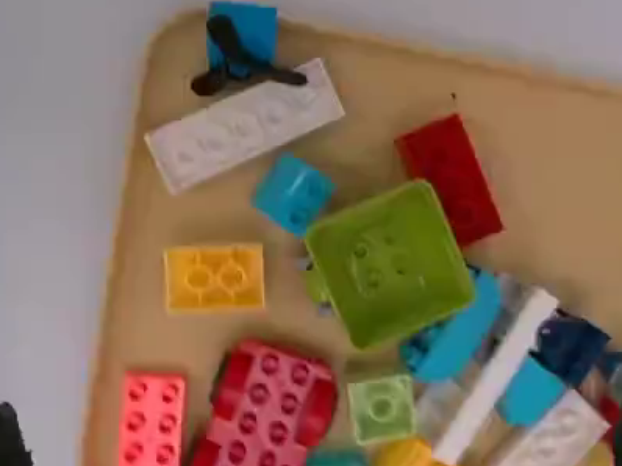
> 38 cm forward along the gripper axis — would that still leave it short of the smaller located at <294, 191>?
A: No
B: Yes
A
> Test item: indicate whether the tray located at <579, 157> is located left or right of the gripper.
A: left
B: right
B
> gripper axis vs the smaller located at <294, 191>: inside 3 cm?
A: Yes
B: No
B
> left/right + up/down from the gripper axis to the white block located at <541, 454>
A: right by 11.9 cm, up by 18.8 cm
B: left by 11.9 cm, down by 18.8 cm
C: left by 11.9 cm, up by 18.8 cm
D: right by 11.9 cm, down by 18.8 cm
D
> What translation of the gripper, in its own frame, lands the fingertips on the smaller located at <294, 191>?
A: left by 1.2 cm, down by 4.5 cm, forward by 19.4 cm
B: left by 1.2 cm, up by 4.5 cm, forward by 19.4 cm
A
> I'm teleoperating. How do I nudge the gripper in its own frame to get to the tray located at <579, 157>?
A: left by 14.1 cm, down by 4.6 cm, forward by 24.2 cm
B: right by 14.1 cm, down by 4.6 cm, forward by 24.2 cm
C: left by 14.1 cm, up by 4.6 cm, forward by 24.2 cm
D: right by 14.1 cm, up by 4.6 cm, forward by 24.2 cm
B
